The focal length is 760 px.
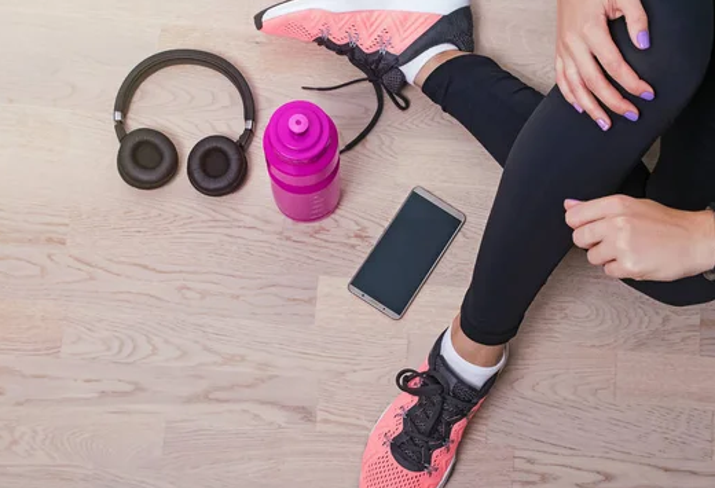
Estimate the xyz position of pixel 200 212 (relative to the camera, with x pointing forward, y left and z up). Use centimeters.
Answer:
(108, 23, 5)

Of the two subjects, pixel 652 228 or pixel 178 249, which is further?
pixel 178 249

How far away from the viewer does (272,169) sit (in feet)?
3.06

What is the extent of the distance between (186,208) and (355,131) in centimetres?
27

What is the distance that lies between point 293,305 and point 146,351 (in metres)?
0.21

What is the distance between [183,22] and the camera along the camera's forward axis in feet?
3.73

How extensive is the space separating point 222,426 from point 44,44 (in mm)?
623

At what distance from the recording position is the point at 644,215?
0.72 metres

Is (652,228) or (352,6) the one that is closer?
(652,228)

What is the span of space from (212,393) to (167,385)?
0.06 m

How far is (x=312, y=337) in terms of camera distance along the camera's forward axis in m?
1.06

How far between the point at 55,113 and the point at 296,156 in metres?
0.45

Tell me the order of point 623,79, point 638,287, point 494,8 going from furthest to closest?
point 494,8 > point 638,287 > point 623,79

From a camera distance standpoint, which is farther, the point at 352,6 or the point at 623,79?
the point at 352,6

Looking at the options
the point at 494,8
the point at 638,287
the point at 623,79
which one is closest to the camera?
the point at 623,79

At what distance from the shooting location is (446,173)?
1097 millimetres

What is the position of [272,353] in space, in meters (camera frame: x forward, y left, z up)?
(1.05, 0.12, -0.15)

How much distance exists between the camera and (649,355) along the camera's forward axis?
1.06m

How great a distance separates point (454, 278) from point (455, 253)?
36 mm

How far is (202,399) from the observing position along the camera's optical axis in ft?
3.42

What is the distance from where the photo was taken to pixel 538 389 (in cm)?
105

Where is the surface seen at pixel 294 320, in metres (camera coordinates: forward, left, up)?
(1.06, 0.09, -0.11)

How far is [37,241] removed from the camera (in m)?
1.08
